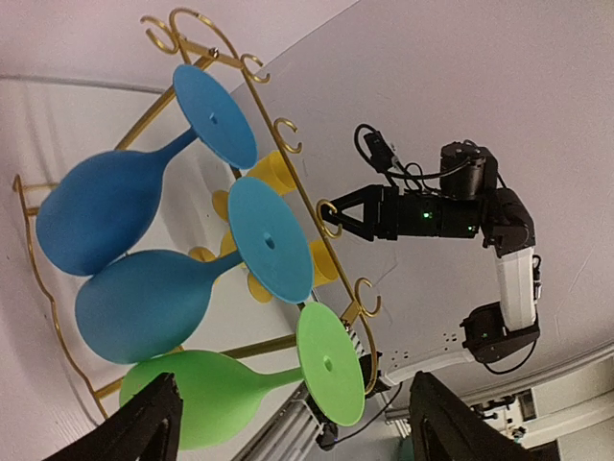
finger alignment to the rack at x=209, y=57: 7.1 cm to the left, 11.0 cm up.
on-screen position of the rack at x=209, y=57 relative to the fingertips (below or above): Above.
